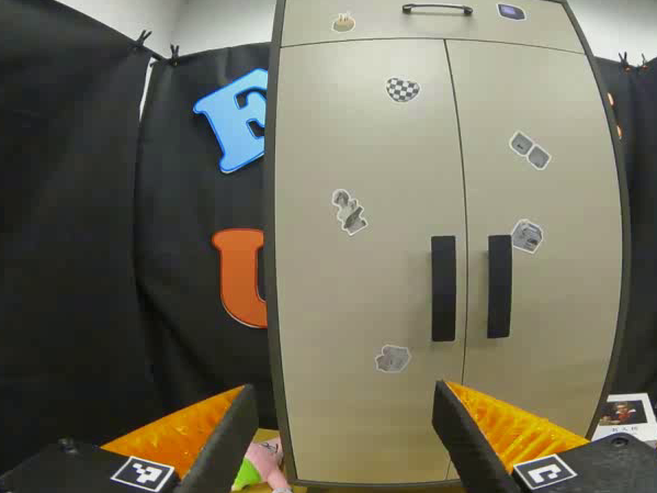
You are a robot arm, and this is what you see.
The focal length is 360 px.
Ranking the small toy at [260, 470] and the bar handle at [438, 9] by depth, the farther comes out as the small toy.
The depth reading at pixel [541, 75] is 39.7cm.
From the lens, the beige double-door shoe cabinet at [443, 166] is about 42.2cm away.
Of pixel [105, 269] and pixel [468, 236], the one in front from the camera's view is pixel [468, 236].
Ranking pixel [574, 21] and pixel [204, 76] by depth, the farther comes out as pixel [204, 76].
